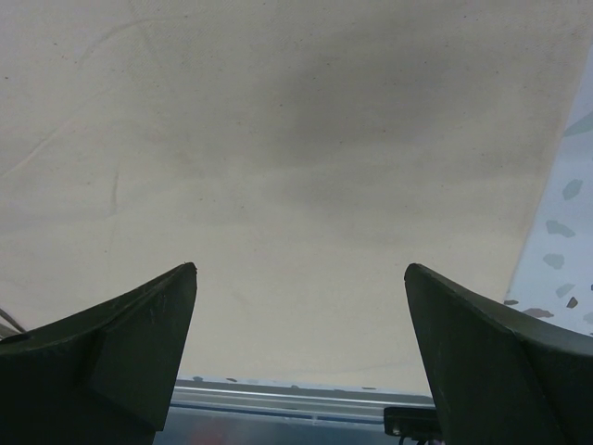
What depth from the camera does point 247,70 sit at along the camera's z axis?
14.4cm

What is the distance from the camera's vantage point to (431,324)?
0.396 ft

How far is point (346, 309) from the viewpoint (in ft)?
0.86

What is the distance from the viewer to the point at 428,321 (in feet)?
0.41

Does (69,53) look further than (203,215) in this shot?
No

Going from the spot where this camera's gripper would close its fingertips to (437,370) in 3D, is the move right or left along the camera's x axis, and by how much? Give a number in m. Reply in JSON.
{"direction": "right", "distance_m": 0.044}

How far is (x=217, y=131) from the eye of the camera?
0.17m

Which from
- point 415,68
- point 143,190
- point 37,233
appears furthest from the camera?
point 37,233

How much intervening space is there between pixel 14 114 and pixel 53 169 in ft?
0.10

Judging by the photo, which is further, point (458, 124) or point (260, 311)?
point (260, 311)

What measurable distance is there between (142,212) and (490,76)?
18.8 centimetres

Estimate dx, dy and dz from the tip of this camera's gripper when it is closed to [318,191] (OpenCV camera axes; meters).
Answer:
(0.009, -0.037, 0.036)

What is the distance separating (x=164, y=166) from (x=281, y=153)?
0.204ft

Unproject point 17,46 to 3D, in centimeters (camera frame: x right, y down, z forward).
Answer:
(-11.8, -7.5, 14.8)

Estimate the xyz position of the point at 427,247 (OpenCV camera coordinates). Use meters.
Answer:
(0.069, 0.011, 0.204)

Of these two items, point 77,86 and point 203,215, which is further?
point 203,215

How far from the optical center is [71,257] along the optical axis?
256mm

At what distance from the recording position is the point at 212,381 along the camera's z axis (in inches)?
16.02

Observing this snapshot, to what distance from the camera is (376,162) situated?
16.8cm

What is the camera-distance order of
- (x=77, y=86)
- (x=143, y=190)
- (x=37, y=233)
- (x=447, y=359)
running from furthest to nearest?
(x=37, y=233) → (x=143, y=190) → (x=77, y=86) → (x=447, y=359)

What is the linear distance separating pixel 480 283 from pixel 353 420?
29.6 cm

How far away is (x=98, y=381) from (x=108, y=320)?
1.4 cm

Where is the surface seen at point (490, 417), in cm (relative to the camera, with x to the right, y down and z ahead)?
(4.3, 4.3, 8.3)

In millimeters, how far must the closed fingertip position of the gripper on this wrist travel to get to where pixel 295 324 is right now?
147

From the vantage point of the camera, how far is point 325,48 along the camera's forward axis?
134mm

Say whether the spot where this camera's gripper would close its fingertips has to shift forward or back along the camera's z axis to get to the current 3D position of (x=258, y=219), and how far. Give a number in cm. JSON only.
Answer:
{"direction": "forward", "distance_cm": 5.5}

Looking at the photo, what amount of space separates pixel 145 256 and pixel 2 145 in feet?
0.32
